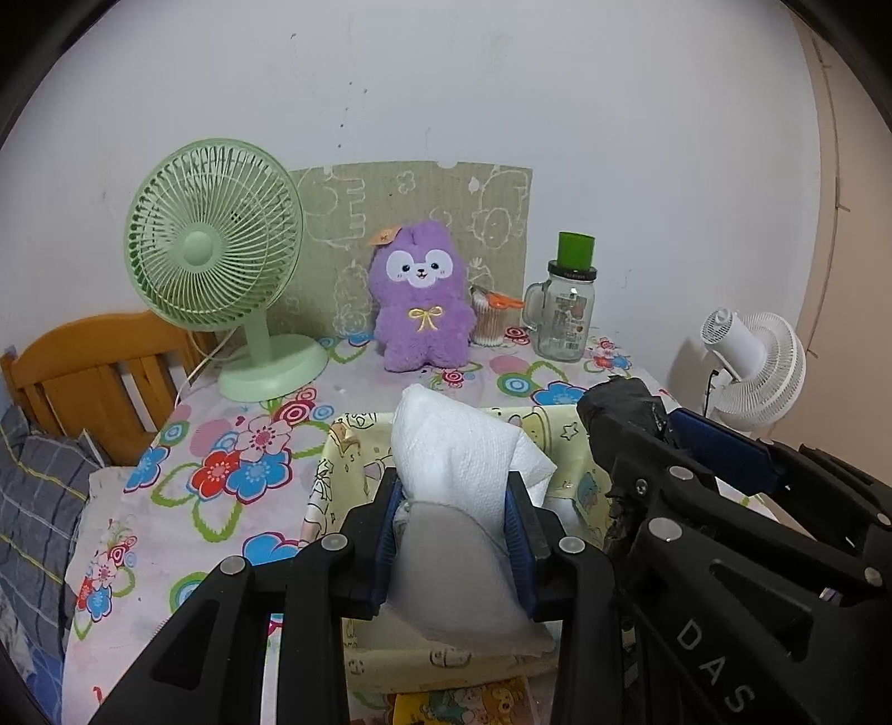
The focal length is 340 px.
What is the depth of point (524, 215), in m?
0.51
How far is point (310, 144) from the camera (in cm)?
38.6
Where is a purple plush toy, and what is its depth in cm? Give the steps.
Position in the image: (416, 275)
Edge pixels: (377, 302), (464, 291)
Size in pixels = √((464 − 377)² + (302 − 291)²) = 88 px
Physical size ≈ 12.0 cm
Distance = focal length × physical size / size in pixels = 340 × 12.0 / 88 = 46.4 cm
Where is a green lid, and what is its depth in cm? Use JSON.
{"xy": [574, 247], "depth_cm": 41.3}
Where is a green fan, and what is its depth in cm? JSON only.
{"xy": [215, 222], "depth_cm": 24.3}
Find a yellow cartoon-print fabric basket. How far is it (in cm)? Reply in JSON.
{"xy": [385, 655], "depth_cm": 9.7}
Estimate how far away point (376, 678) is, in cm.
9.1
